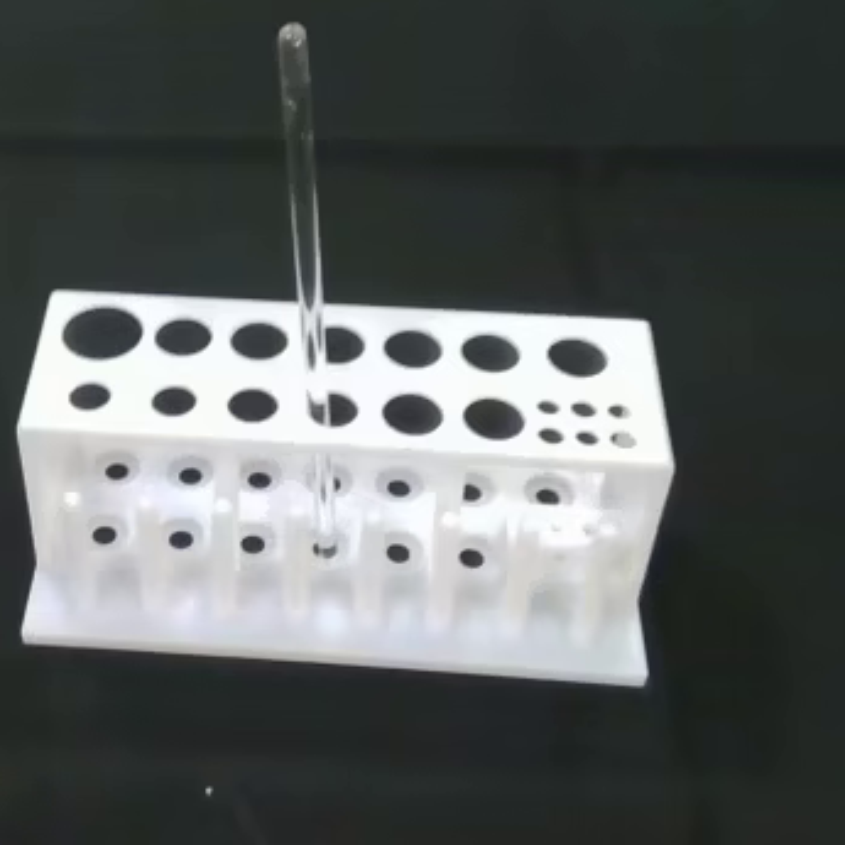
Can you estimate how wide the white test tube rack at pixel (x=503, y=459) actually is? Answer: 13.2cm
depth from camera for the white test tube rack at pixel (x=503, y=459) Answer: 51.5cm
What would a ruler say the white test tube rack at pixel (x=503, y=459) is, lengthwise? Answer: 22.7cm
